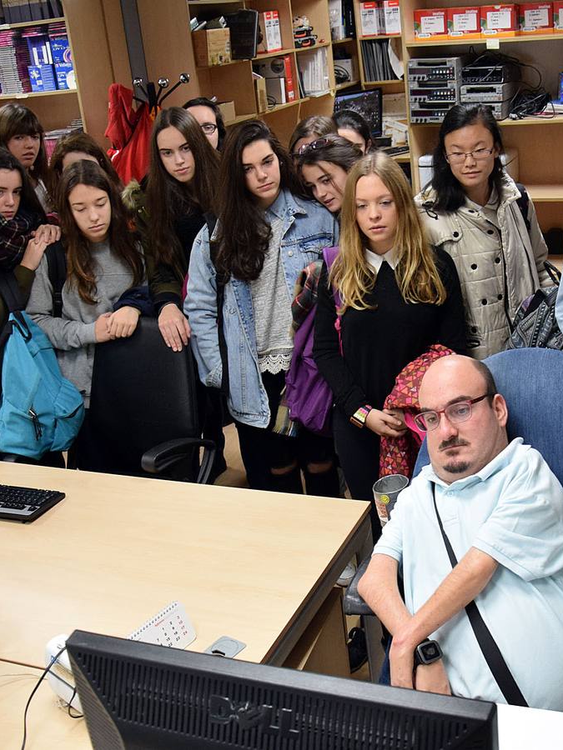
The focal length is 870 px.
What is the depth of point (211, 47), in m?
4.83
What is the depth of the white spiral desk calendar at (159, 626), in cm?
172.9
